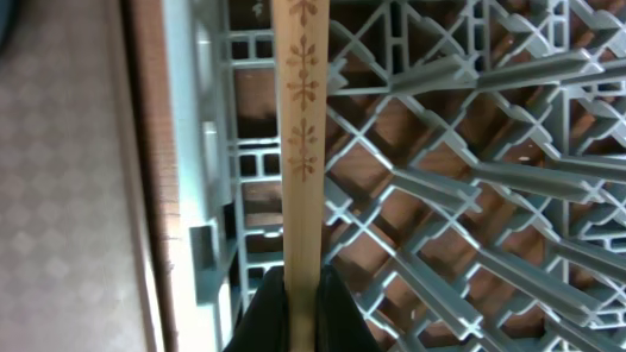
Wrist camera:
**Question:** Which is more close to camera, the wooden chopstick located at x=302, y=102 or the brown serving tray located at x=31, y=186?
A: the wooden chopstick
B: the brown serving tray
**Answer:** A

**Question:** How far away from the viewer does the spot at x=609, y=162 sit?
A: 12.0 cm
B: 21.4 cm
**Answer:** B

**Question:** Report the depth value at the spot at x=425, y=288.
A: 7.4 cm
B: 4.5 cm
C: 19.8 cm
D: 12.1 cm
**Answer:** C

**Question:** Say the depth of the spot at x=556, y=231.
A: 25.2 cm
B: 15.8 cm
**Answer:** A

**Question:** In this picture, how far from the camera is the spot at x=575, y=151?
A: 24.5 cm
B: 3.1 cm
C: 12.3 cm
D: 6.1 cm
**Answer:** A

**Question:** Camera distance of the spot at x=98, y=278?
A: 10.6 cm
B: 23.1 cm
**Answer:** B

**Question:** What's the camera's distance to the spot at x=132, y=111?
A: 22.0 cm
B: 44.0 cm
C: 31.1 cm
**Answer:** A

